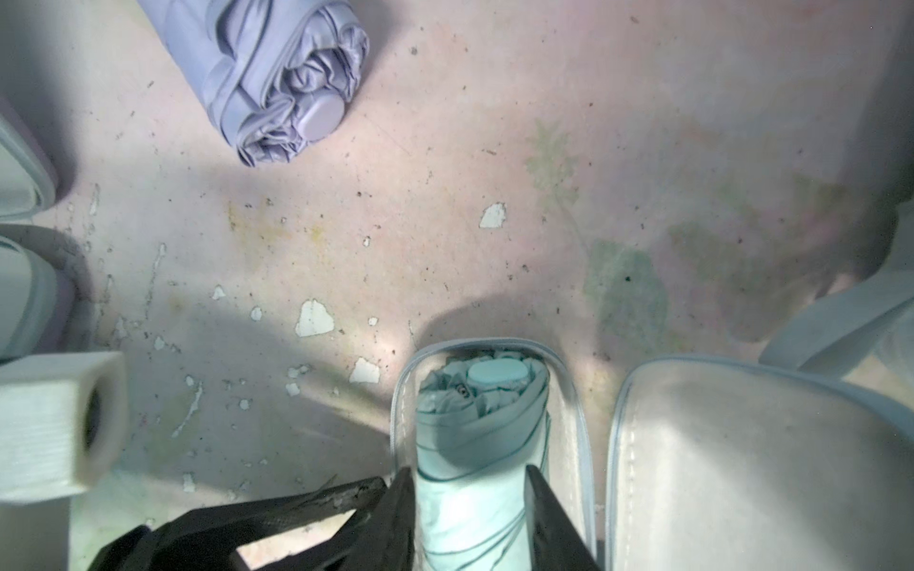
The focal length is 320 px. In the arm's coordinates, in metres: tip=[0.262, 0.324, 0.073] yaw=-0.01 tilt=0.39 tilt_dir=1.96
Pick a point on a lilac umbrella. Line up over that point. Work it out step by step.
Lilac umbrella: at (267, 73)
Where the gripper would land: (470, 448)
Offset right in the image: about -0.072 m
Offset up in the image: about 0.119 m
Image right, in the arm's axes = (cos(yaw), sin(yaw)) = (cos(-0.01), sin(-0.01)) = (1.000, -0.010)
Image up, in the arm's axes = (-sin(yaw), cos(yaw)) = (0.010, 1.000)
Move = offset right * image right + offset up * image up = -0.072 * (1.000, -0.010) + 0.119 * (0.010, 1.000) = (-0.071, 0.120) m
New position = tip + move = (0.262, 0.324) + (-0.071, 0.120) = (0.191, 0.444) m
Distance to move = sqrt((-0.071)^2 + 0.120^2) = 0.139 m
Lined up already (within 0.02 m)? 0.139 >= 0.02, so no
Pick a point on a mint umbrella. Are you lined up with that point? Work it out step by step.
Mint umbrella: at (475, 419)
Where the gripper would land: (470, 448)
Offset right in the image: about 0.002 m
Offset up in the image: about 0.007 m
Image right, in the arm's axes = (cos(yaw), sin(yaw)) = (cos(-0.01), sin(-0.01)) = (1.000, -0.010)
Image up, in the arm's axes = (-sin(yaw), cos(yaw)) = (0.010, 1.000)
Move = offset right * image right + offset up * image up = 0.002 * (1.000, -0.010) + 0.007 * (0.010, 1.000) = (0.002, 0.007) m
New position = tip + move = (0.262, 0.324) + (0.002, 0.007) = (0.264, 0.331) m
Distance to move = sqrt(0.002^2 + 0.007^2) = 0.007 m
Lined up (within 0.02 m)? 0.007 < 0.02, so yes
